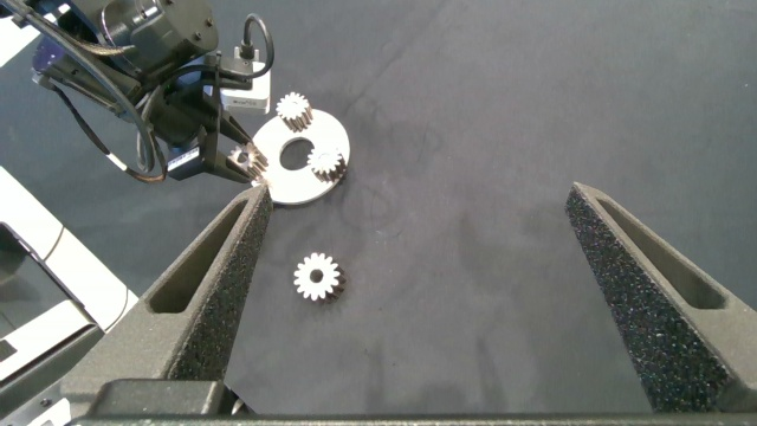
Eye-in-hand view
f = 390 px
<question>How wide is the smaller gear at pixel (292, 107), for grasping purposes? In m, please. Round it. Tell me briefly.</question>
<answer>Best guess: 0.05 m.</answer>
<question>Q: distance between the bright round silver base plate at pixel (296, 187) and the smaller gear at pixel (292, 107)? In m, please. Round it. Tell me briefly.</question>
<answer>Approximately 0.11 m.</answer>
